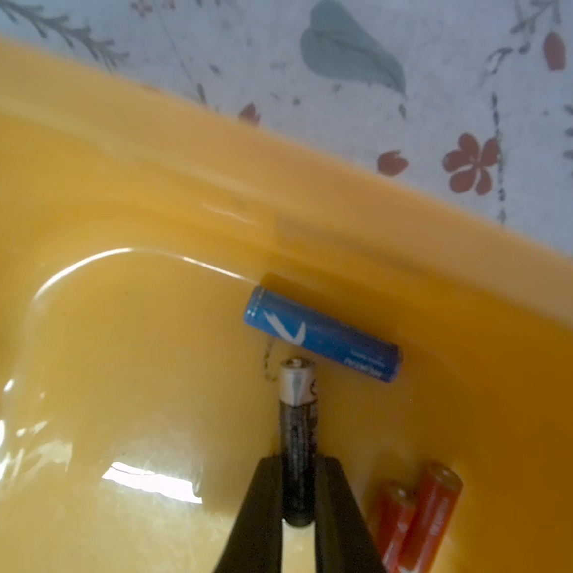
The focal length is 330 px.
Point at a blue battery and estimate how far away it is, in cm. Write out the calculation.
Position in the image: (323, 334)
Edge pixels: (248, 303), (400, 369)
Span in pixels = sqrt((400 - 248)**2 + (369 - 303)**2) = 166 px
Actual span ~ 4.4 cm
Depth = focal length * actual span / span in pixels = 330 * 4.4 / 166 = 8.7 cm
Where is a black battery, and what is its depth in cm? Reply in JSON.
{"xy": [298, 420], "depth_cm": 8.7}
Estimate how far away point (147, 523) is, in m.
0.101
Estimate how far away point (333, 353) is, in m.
0.088
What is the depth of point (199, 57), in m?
0.093
